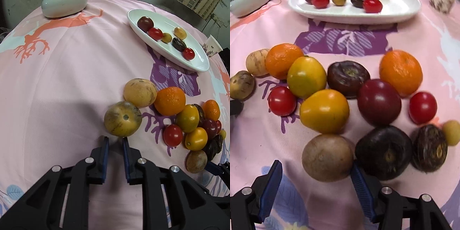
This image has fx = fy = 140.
**How far back from the lens is the point at (247,92)? Use inches.**
5.6in.

**Depth comparison between the brown fruit at (327,158) and the point at (319,35): which is farther?**
The point at (319,35).

**Give me the depth of the point at (341,148). Use inches.**
4.1in.

**From the camera's point of view, is the point at (279,27) or the point at (279,121) farther away?**
The point at (279,27).

**What is the distance between the camera and the point at (307,147)? Use inches.**
4.2in.

**How far is the point at (339,17) from where the picture was taken? Use inches.**
6.2in.

**If you measured straight from the point at (307,147) to the brown fruit at (327,158) with a ruler, what would you get? Use inches.**
0.8in.

